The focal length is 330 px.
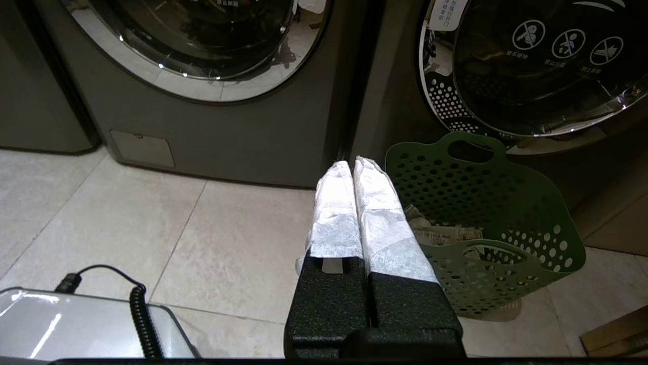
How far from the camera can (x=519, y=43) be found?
2.032ft

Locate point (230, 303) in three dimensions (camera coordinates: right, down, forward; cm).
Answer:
(-23.2, 29.0, 77.8)

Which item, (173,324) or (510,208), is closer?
(173,324)

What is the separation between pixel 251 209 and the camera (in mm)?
964

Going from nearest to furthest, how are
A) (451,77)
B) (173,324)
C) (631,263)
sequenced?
1. (173,324)
2. (451,77)
3. (631,263)

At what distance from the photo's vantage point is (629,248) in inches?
40.75

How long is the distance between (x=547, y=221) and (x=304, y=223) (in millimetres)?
605

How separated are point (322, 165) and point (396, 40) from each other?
15.97 inches

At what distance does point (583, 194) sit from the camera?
3.010 feet

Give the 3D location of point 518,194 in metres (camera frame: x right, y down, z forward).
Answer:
(0.467, 0.030, 0.801)

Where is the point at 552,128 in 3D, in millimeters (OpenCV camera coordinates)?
(506, -120, 734)

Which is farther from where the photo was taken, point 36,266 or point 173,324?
point 36,266

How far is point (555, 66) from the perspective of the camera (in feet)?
2.118

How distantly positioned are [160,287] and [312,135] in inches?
20.80

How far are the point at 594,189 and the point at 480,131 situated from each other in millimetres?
441

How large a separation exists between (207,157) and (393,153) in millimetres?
527

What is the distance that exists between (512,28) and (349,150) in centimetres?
46.1

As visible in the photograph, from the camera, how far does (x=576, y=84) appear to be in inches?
26.40

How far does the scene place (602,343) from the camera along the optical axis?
2.532 feet

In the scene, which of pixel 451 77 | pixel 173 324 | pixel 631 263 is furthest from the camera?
pixel 631 263

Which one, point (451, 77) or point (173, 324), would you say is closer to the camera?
point (173, 324)

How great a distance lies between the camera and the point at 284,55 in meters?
0.702

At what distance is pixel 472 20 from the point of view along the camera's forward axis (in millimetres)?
595
